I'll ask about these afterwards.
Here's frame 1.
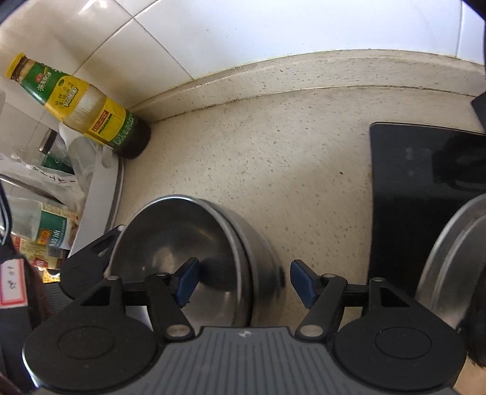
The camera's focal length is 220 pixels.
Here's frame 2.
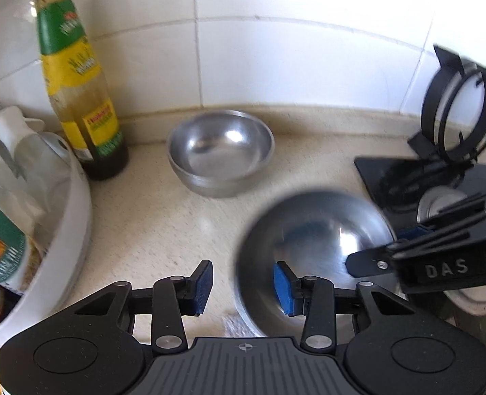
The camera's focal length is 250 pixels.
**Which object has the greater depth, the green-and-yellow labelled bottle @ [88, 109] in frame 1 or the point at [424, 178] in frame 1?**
green-and-yellow labelled bottle @ [88, 109] in frame 1

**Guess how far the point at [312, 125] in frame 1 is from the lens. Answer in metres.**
0.211

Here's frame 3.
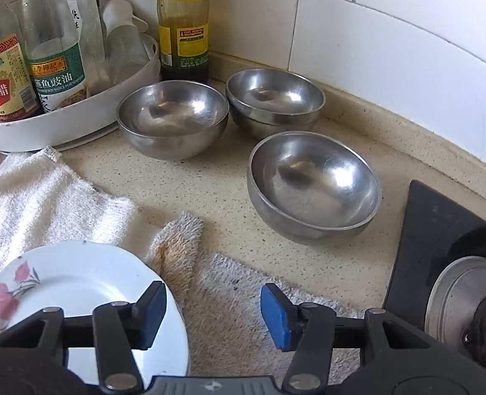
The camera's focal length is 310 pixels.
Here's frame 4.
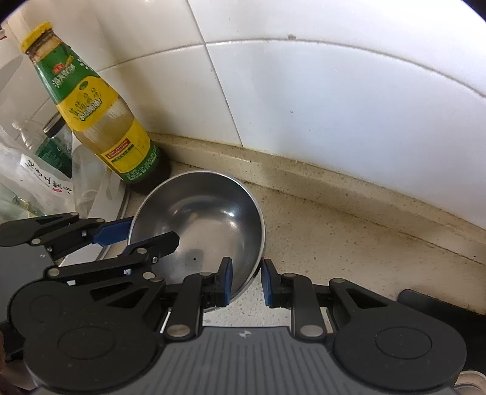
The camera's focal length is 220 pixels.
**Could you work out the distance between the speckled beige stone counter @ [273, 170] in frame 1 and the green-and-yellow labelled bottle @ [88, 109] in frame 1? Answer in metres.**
0.252

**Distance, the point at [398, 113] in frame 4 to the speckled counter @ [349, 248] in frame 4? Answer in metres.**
0.135

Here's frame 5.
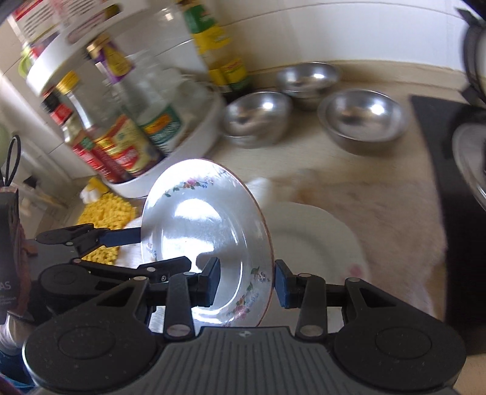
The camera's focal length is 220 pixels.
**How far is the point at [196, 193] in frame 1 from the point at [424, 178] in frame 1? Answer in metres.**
0.231

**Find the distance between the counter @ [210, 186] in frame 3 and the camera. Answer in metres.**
0.302

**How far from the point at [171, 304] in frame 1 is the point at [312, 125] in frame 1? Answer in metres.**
0.206

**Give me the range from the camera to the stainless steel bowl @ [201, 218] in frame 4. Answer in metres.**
0.182

